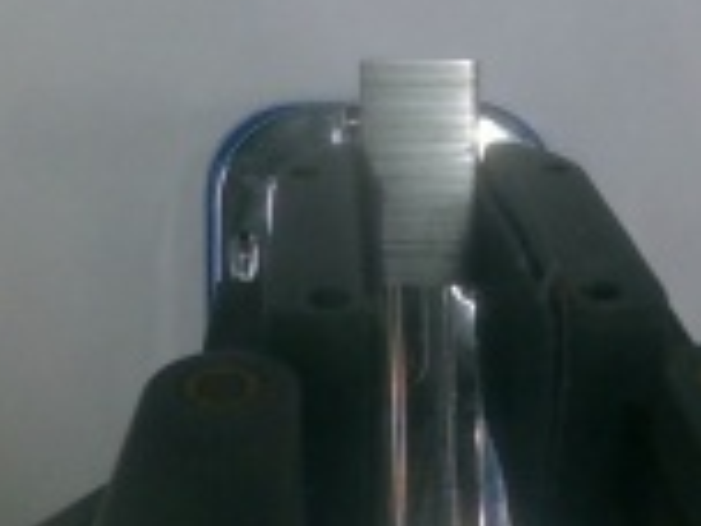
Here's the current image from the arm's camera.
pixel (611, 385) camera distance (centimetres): 7.6
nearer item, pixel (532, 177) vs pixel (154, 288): pixel (532, 177)
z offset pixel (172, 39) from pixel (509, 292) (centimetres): 8.1
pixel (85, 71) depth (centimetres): 16.8
